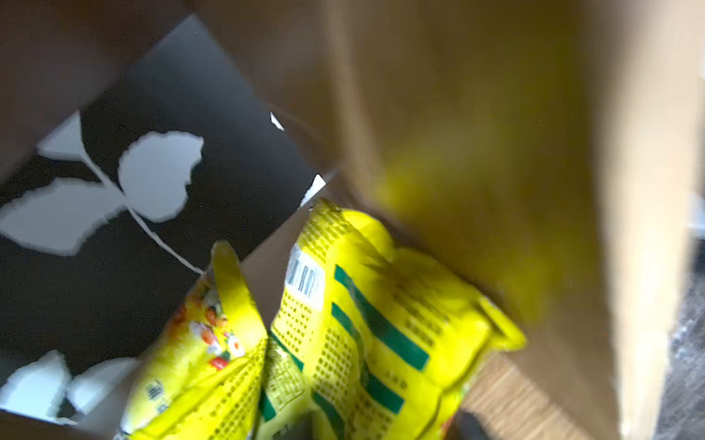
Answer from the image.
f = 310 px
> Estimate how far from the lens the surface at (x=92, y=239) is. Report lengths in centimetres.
31.7 cm
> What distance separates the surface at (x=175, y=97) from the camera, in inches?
13.4 in
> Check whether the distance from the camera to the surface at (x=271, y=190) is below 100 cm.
yep
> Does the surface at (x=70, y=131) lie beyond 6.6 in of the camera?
yep
